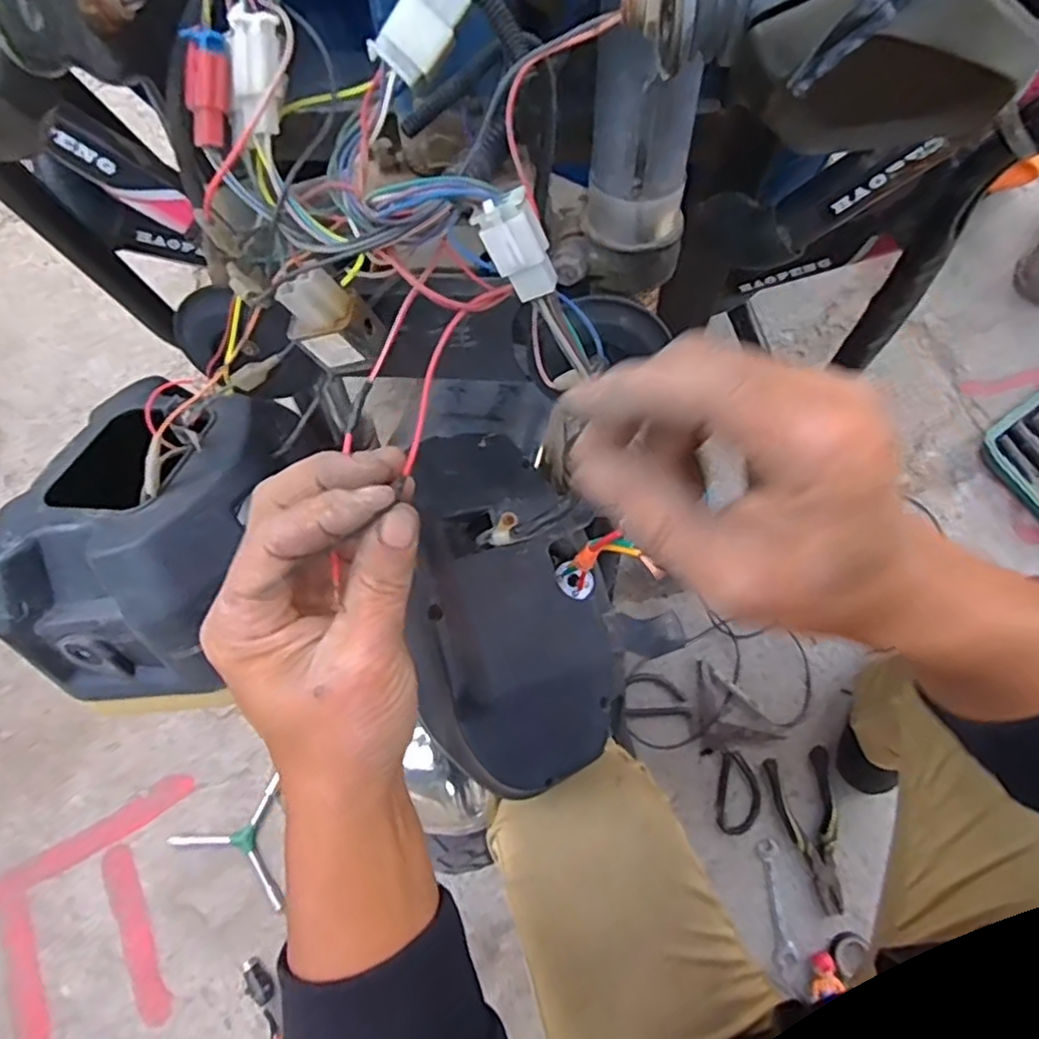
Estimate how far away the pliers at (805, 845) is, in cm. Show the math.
Opposite edges: (808, 764), (844, 906)
Actual span parallel to the image plane: about 18.6 cm
Span in the image = sqrt((844 - 808)^2 + (906 - 764)^2) = 146 px
Focal length: about 680 px
Depth = focal length * actual span / span in the image = 680 * 18.6 / 146 = 86.6 cm
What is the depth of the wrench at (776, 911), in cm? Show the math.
Opposite edges: (768, 838), (789, 981)
Actual span parallel to the image plane: about 18.1 cm
Span in the image = sqrt((789 - 768)^2 + (981 - 838)^2) = 145 px
Depth = focal length * actual span / span in the image = 680 * 18.1 / 145 = 84.9 cm
